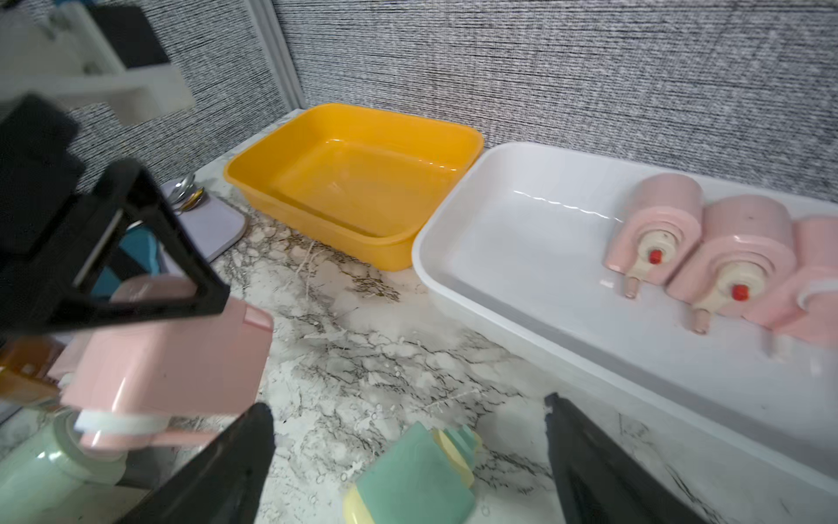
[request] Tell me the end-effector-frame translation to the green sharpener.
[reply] right: 0.2 cm, down: 9.6 cm and forward: 3.2 cm
